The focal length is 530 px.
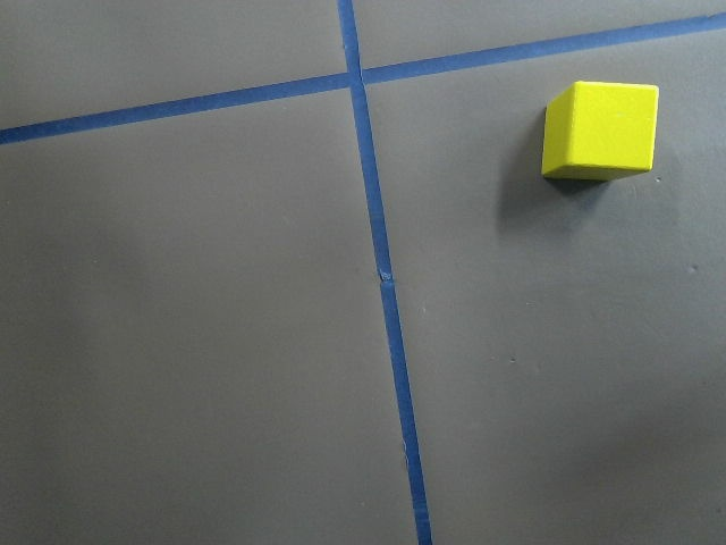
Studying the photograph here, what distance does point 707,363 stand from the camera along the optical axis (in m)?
0.355

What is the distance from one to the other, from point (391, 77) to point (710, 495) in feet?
1.175

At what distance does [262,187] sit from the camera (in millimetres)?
352

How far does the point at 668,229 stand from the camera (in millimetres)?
350

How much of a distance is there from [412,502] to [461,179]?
0.223 meters

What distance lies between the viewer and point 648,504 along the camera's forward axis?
1.190 feet

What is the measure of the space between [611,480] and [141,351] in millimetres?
335

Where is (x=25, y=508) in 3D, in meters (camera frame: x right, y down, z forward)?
(-0.239, 0.164, 0.370)

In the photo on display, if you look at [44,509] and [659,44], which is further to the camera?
[44,509]

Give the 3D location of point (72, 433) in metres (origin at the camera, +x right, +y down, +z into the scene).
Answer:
(-0.203, 0.110, 0.366)

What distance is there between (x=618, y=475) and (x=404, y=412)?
0.504 ft

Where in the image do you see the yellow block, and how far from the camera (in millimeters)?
(602,127), 298 millimeters

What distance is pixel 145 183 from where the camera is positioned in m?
0.354

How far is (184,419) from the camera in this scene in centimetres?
36.4

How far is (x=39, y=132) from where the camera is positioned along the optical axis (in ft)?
1.157

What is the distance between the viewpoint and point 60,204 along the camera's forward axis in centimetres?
35.5
